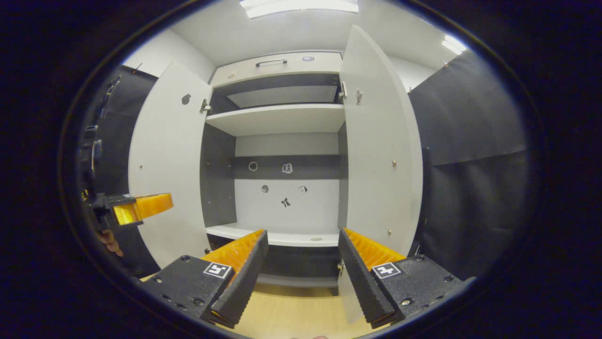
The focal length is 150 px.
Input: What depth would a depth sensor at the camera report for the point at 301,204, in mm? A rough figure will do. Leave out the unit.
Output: 667
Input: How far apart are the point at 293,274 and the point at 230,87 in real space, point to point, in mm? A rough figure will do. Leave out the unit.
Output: 886
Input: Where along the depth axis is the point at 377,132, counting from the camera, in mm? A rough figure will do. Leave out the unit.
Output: 196
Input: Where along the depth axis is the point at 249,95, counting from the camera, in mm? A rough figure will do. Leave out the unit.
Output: 524
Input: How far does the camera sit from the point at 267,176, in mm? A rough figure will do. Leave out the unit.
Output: 680
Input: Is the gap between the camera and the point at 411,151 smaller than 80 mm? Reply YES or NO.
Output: NO.
